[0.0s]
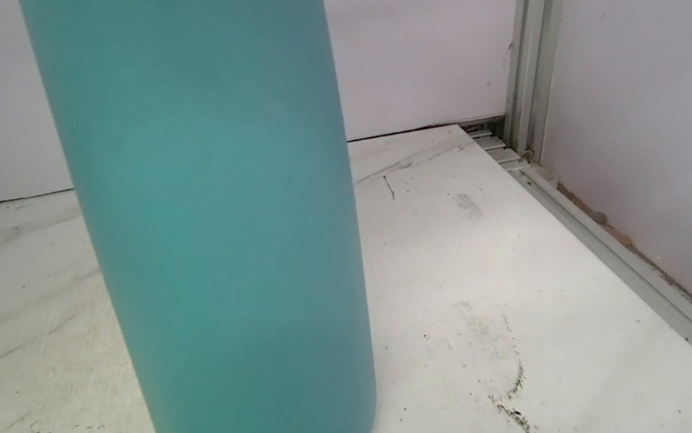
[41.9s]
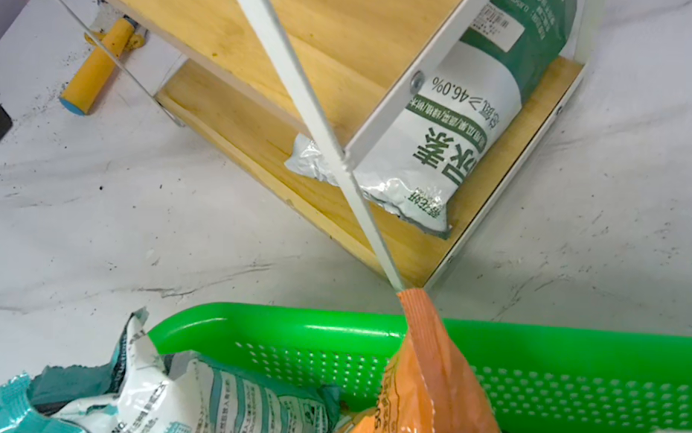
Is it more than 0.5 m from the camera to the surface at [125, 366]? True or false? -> False
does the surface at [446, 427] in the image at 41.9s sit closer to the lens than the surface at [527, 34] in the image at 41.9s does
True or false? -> True
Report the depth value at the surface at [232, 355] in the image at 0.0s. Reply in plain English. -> The distance from the camera to the surface at [232, 355] in the image at 0.0s is 0.158 m.
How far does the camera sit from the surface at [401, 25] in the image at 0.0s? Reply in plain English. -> The estimated depth of the surface at [401, 25] in the image at 0.0s from the camera is 0.450 m.
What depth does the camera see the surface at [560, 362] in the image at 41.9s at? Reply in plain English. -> Along the camera's viewing axis, the surface at [560, 362] in the image at 41.9s is 0.228 m out.
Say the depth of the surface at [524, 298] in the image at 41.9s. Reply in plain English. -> The distance between the lens and the surface at [524, 298] in the image at 41.9s is 0.334 m.
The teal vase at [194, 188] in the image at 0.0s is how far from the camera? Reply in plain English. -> The teal vase at [194, 188] in the image at 0.0s appears at a camera distance of 0.130 m.
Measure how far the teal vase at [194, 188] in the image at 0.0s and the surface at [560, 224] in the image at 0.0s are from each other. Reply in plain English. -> Measured in 3D, the distance from the teal vase at [194, 188] in the image at 0.0s to the surface at [560, 224] in the image at 0.0s is 0.307 m.
